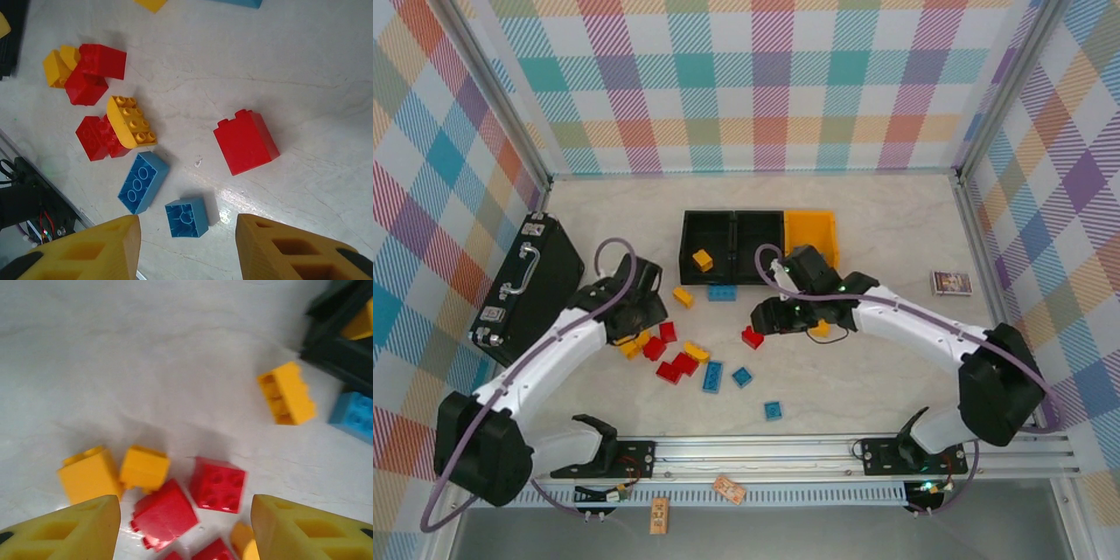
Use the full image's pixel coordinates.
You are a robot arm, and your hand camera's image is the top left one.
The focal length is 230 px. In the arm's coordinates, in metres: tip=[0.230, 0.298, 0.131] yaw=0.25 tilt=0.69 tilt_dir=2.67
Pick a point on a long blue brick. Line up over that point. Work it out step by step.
Long blue brick: pixel (144, 183)
Where the gripper would land: (261, 178)
Gap right in the picture: about -0.116 m
Gap up in the picture: about -0.012 m
Picture right, in the arm's axes = (cos(yaw), sin(yaw)) = (cos(0.25), sin(0.25)) = (0.969, 0.247)
Picture up, in the arm's axes = (-sin(yaw), cos(yaw)) = (-0.247, 0.969)
Move = gap right * picture right + gap up * picture up = -0.116 * (0.969, 0.247) + (-0.012) * (-0.247, 0.969) = (-0.109, -0.040) m
New position = tip + move = (0.230, 0.298) + (-0.109, -0.040) = (0.121, 0.258) m
Length of the move = sqrt((-0.109)^2 + (-0.040)^2) = 0.116 m
Lined up already (within 0.02 m)? 0.116 >= 0.02, so no
